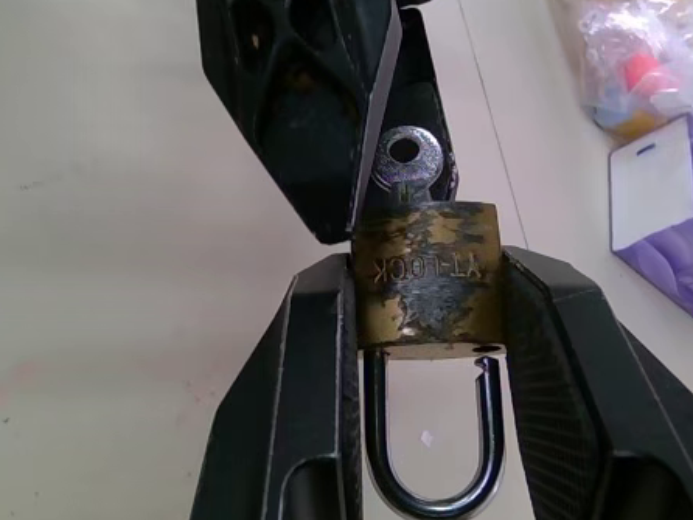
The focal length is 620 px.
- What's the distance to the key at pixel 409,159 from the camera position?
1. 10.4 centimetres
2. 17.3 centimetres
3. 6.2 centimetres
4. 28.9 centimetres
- 1. 10.4 centimetres
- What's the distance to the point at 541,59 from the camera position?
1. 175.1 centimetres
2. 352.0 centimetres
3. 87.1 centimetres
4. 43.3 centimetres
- 4. 43.3 centimetres
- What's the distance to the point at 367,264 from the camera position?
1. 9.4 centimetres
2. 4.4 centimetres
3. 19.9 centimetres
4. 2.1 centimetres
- 1. 9.4 centimetres
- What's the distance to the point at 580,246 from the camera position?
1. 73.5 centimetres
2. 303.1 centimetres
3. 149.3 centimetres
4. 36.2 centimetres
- 4. 36.2 centimetres
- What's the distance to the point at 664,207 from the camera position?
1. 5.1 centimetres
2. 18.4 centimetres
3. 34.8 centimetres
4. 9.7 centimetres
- 3. 34.8 centimetres
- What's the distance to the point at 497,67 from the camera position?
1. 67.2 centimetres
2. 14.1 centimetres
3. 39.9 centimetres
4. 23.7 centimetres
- 3. 39.9 centimetres
